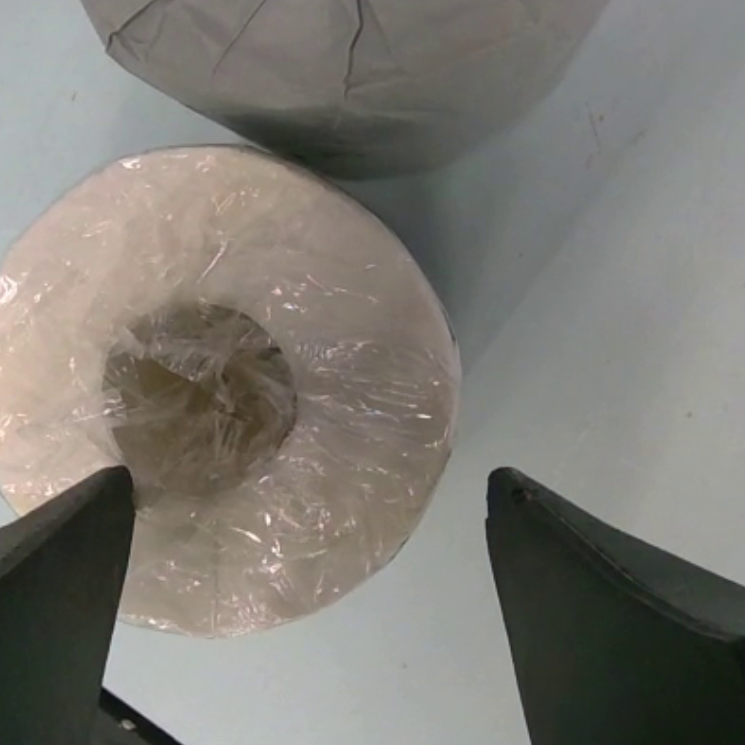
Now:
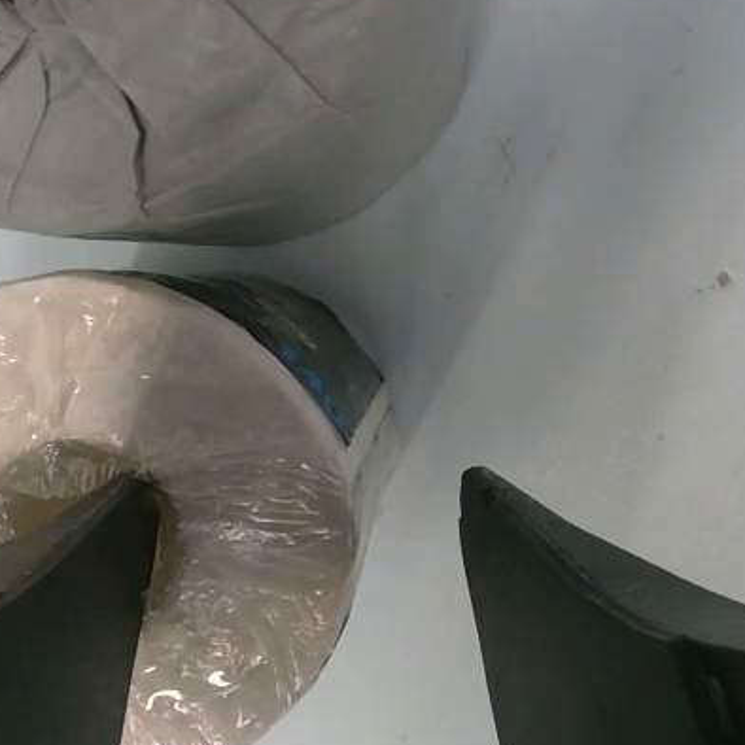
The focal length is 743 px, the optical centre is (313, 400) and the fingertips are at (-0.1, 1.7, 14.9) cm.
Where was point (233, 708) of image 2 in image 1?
[316, 571]
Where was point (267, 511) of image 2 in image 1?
[382, 391]
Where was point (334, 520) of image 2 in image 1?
[441, 408]
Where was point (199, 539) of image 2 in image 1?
[314, 410]
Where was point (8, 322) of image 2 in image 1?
[165, 183]
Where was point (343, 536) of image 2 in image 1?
[443, 425]
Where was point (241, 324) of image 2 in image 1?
[383, 221]
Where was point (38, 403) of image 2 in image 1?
[183, 261]
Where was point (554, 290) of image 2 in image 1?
[617, 263]
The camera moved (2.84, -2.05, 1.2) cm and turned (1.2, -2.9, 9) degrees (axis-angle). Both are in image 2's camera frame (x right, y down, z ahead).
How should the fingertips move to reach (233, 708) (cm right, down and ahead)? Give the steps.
Same point in image 1: (316, 571)
Lens distortion: small
Corrected for the turn = (316, 571) rotated by (-1.2, 2.9, -9) degrees = (382, 582)
Disparity in x = 382 - 233 = 149 px
Pixels from centre = 382 - 313 = 69 px
Depth = (focal length × move right - pixels from centre × move ahead) / disparity = (743 × 2.84 - 69 × 1.2) / 149 = (2110.12 - 82.8) / 149 = 2027.32 / 149 = 13.6 cm
Right of the camera = (x - centre x) × depth / focal length = (233 - 313) × 13.6 / 743 = -1.5 cm
Down from the camera = (y - centre y) × depth / focal length = (708 - 400) × 13.6 / 743 = 5.6 cm
Offset = (right, down, depth) - fingertips = (-1.5, 5.6, 13.6) - (-0.1, 1.7, 14.9) = (-1.4, 3.9, -1.3) cm
Is that point where the fingertips would close? maybe
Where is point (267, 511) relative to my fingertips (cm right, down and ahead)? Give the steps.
Same point in image 1: (382, 391)
Lens distortion: small
Corrected for the turn = (382, 391) rotated by (-1.2, 2.9, -9) degrees = (419, 393)
Disparity in x = 419 - 267 = 152 px
Pixels from centre = 419 - 313 = 106 px
Depth = (focal length × move right - pixels from centre × move ahead) / disparity = (743 × 2.84 - 106 × 1.2) / 152 = (2110.12 - 127.2) / 152 = 1982.92 / 152 = 13.0 cm
Right of the camera = (x - centre x) × depth / focal length = (267 - 313) × 13.0 / 743 = -0.8 cm
Down from the camera = (y - centre y) × depth / focal length = (511 - 400) × 13.0 / 743 = 1.9 cm
Offset = (right, down, depth) - fingertips = (-0.8, 1.9, 13.0) - (-0.1, 1.7, 14.9) = (-0.7, 0.2, -1.9) cm
Is that point where the fingertips would close? maybe
